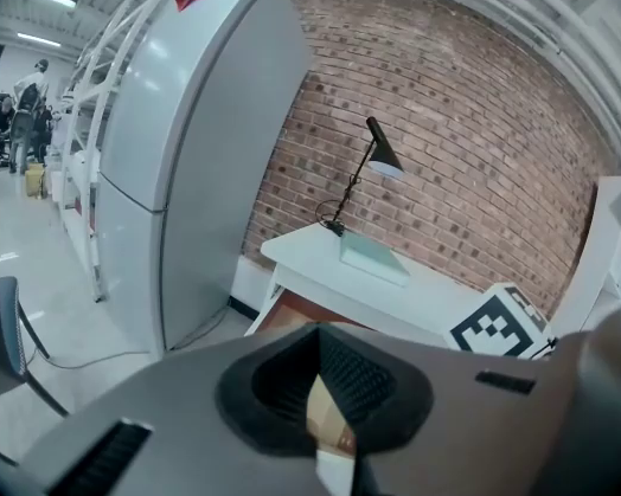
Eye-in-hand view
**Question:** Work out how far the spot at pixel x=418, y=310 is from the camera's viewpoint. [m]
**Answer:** 0.310 m

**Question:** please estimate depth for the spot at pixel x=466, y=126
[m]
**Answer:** 0.583 m

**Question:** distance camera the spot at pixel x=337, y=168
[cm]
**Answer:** 79.3 cm

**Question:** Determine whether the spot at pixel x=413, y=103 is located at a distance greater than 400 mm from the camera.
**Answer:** yes

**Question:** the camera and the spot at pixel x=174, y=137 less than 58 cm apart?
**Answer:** yes

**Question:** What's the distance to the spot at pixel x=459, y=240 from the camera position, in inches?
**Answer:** 28.7 in

